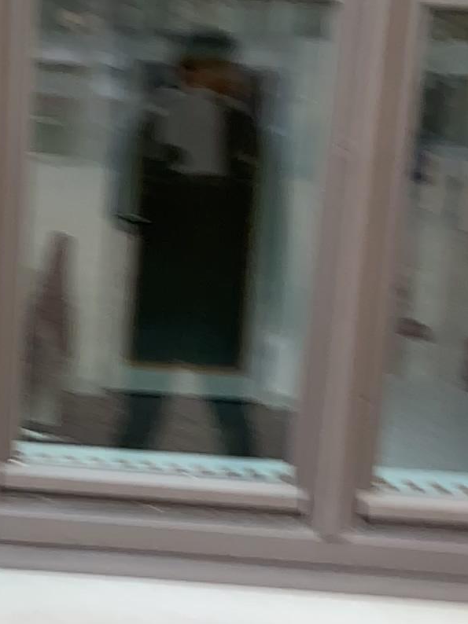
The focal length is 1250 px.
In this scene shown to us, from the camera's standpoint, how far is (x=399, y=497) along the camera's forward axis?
1965mm

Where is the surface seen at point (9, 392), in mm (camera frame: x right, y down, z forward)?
(-347, 125, 1920)

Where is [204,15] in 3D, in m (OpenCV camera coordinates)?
(-0.04, -0.44, 1.87)

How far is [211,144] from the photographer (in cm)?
189

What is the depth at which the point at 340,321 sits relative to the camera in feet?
6.18

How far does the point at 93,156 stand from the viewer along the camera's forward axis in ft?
6.22

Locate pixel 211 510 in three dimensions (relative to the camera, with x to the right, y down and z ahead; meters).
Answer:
(-0.04, 0.31, 1.94)

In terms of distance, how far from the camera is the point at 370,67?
6.00ft

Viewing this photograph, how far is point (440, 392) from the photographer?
4.05 m

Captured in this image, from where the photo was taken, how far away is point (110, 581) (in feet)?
6.03

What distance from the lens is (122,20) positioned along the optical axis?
6.13 ft

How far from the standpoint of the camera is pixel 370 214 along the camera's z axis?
1.86 meters
